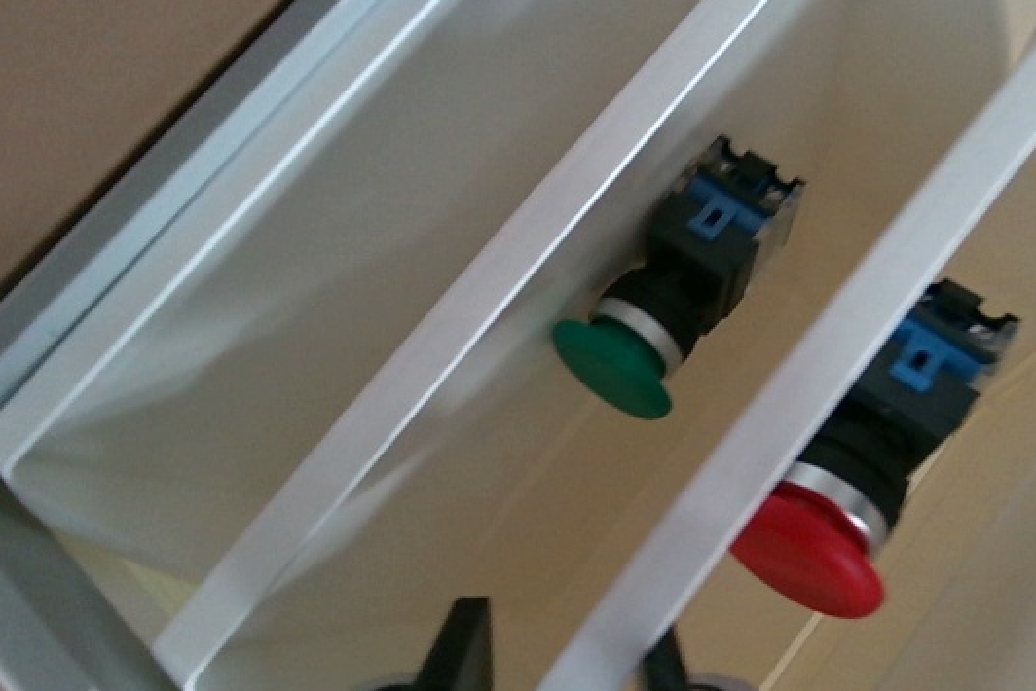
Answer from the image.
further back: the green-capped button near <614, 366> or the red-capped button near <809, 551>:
the green-capped button
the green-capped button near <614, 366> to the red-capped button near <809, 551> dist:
66mm
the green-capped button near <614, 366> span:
36mm
